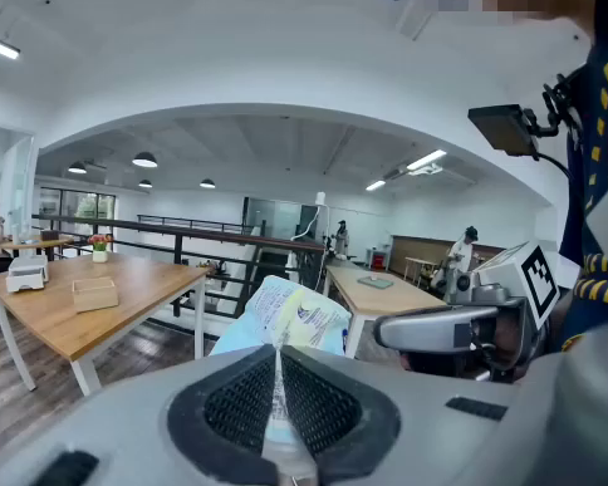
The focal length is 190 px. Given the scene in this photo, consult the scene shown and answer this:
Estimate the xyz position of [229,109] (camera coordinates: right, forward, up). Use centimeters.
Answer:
(-65.4, 148.6, 126.0)

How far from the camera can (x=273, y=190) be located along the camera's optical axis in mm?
6902

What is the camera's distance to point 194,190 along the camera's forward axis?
663.6 centimetres

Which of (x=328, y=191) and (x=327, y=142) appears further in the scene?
(x=328, y=191)

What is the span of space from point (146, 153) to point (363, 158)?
17.795 feet

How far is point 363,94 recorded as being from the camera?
144.7 centimetres

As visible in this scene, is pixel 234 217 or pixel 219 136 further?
pixel 234 217

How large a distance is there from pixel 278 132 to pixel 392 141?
279.4 centimetres

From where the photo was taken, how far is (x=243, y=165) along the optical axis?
21.729 ft

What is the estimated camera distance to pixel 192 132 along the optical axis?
4.25 meters

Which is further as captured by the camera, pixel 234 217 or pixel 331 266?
pixel 234 217

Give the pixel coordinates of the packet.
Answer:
[293, 310]

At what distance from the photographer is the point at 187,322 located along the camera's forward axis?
156.1 centimetres

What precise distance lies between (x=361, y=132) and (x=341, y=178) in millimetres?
3091

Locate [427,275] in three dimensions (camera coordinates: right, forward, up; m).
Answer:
(3.362, 4.737, -0.836)

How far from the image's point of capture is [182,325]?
1.50 metres

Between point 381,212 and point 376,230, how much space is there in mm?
703

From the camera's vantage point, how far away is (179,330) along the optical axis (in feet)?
4.87
